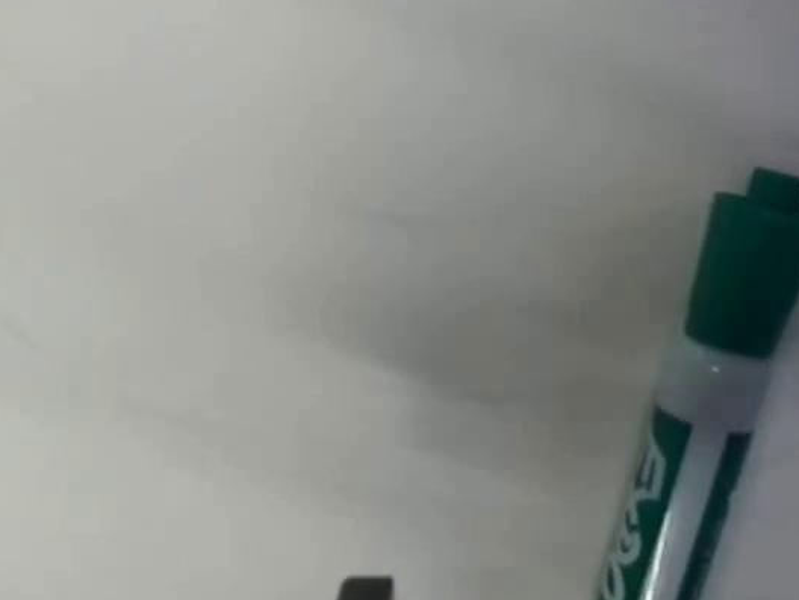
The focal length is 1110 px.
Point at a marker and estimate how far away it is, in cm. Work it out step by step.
Pixel: (758, 247)
Opposite edges: (628, 477), (727, 509)
Size in the image = √((727 - 628)² + (509 - 477)²) = 104 px
Actual size ≈ 1.8 cm
Depth = focal length × actual size / size in the image = 1110 × 1.8 / 104 = 19.2 cm
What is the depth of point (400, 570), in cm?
20.8
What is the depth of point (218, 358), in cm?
19.3
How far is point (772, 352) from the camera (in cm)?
18.7
